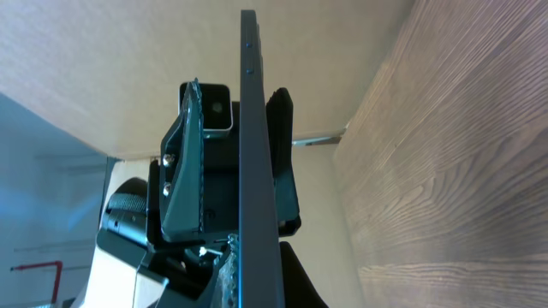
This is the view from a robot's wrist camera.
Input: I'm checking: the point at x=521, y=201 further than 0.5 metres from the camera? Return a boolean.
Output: false
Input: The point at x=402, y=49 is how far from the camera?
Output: about 0.471 metres
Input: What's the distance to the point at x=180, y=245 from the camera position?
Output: about 0.165 metres
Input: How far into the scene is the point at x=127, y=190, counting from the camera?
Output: about 0.248 metres
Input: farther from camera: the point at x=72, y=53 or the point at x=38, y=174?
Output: the point at x=38, y=174
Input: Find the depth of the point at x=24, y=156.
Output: about 2.472 metres
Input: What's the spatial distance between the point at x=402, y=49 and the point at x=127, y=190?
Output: about 0.467 metres
